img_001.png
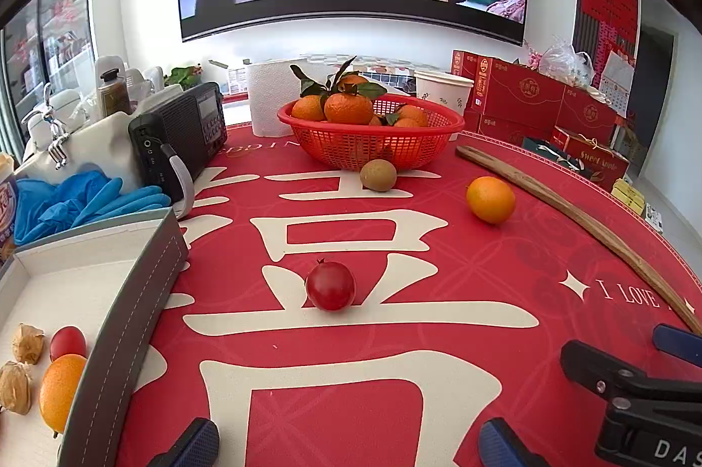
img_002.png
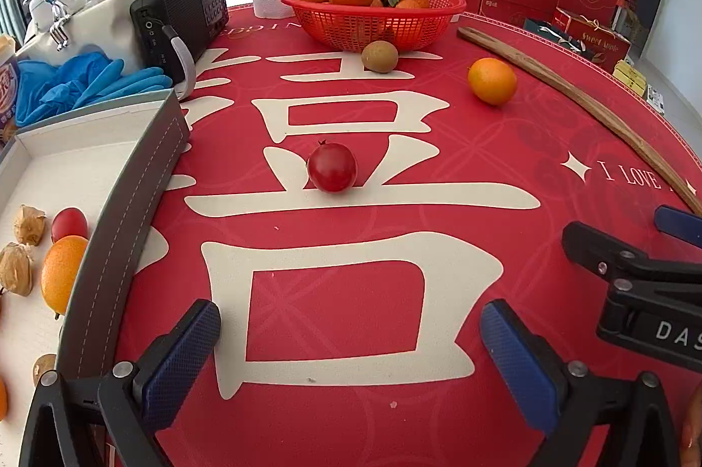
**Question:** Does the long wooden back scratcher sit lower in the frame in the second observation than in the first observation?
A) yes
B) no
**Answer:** B)

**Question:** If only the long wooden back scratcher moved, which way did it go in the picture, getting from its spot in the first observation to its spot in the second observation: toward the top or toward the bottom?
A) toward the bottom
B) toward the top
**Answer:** B)

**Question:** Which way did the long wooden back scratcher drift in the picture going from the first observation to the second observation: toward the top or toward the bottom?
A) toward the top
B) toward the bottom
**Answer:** A)

